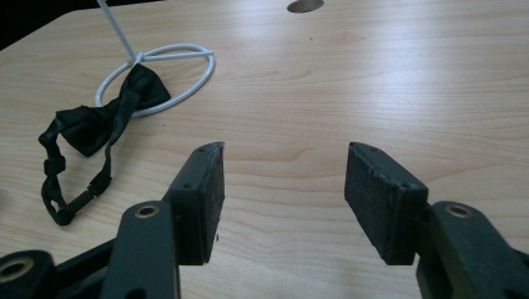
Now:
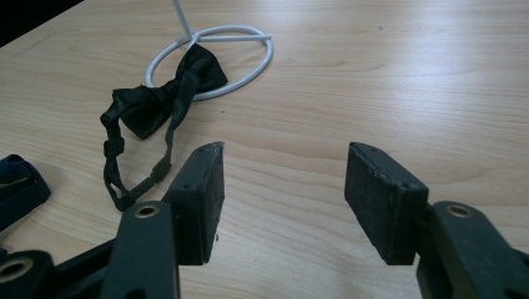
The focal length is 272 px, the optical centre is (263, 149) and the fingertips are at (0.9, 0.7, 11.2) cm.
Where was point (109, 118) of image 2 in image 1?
[46, 138]
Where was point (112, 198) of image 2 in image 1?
[50, 214]
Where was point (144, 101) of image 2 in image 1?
[84, 120]
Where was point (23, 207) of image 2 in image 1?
out of view
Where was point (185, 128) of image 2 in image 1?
[127, 143]
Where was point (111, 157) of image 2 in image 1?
[51, 175]
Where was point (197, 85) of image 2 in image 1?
[137, 102]
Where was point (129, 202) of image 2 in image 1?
[68, 216]
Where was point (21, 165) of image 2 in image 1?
out of view
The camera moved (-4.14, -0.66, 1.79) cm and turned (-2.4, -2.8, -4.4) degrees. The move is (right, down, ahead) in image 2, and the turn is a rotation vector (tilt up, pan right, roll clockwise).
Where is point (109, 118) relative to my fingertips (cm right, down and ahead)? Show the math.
Match in image 1: (46, 138)
Lens distortion: small
Without the rotation = (46, 138) rotated by (2.4, 2.8, 4.4) degrees = (68, 112)
Shift in x = 68 - 109 = -41 px
Pixels from centre = 68 - 263 = -195 px
Depth = (focal length * move right - pixels from centre * move ahead) / shift = (272 * (-4.14) - (-195) * 1.79) / (-41) = (-1126.08 - (-349.05)) / (-41) = -777.03 / (-41) = 19.0 cm
Right of the camera ≈ -10.9 cm
Down from the camera ≈ -2.1 cm
Offset = (right, down, depth) - fingertips = (-10.9, -2.1, 19.0) - (0.9, 0.7, 11.2) = (-11.8, -2.8, 7.8) cm
Between the fingers? no
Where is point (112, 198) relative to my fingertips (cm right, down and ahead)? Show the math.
Match in image 1: (50, 214)
Lens distortion: small
Without the rotation = (50, 214) rotated by (2.4, 2.8, 4.4) degrees = (68, 185)
Shift in x = 68 - 112 = -44 px
Pixels from centre = 68 - 263 = -195 px
Depth = (focal length * move right - pixels from centre * move ahead) / shift = (272 * (-4.14) - (-195) * 1.79) / (-44) = (-1126.08 - (-349.05)) / (-44) = -777.03 / (-44) = 17.7 cm
Right of the camera = (x - centre x) * depth / focal length = (112 - 263) * 17.7 / 272 = -9.8 cm
Down from the camera = (y - centre y) * depth / focal length = (198 - 149) * 17.7 / 272 = 3.2 cm
Offset = (right, down, depth) - fingertips = (-9.8, 3.2, 17.7) - (0.9, 0.7, 11.2) = (-10.7, 2.5, 6.5) cm
Between the fingers? no
